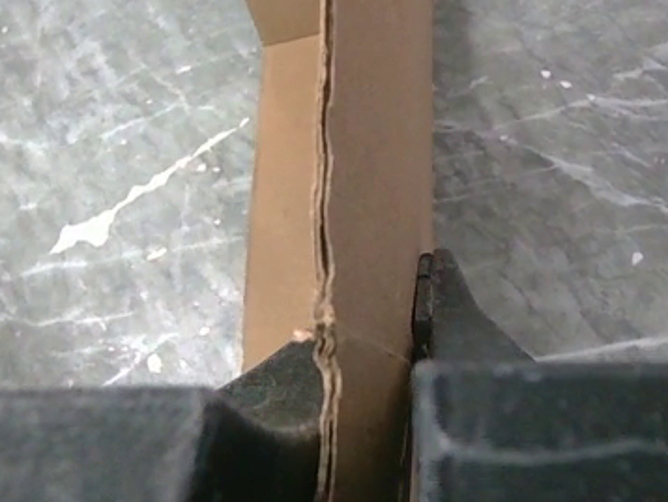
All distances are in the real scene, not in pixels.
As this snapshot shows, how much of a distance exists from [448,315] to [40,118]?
0.374 m

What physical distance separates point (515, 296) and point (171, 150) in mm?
194

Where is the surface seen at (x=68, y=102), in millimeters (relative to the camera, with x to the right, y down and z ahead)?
(-145, -83, 425)

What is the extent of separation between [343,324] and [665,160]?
243mm

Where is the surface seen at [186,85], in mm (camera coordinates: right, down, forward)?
(-77, -88, 396)

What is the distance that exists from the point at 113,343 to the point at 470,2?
9.38 inches

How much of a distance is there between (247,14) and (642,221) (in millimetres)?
230

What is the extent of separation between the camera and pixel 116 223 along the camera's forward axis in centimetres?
39.4

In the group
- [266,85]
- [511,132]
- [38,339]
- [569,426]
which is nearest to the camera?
[569,426]

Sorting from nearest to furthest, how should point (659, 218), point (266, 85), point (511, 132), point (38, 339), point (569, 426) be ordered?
point (569, 426) → point (659, 218) → point (511, 132) → point (266, 85) → point (38, 339)

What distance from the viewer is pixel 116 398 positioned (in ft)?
0.145

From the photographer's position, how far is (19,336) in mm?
403

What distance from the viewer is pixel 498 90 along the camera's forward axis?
1.072 ft

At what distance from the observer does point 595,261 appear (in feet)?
0.969

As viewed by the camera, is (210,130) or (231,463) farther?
(210,130)

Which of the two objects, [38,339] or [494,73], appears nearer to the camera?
[494,73]

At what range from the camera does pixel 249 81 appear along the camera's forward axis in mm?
381

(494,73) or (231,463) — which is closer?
(231,463)

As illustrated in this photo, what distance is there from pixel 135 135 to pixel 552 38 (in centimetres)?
22.1

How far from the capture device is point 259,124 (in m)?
0.368

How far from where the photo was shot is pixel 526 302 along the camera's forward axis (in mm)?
304

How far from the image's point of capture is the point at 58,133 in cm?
42.3

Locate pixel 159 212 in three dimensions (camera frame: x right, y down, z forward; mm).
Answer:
(-86, -20, 385)
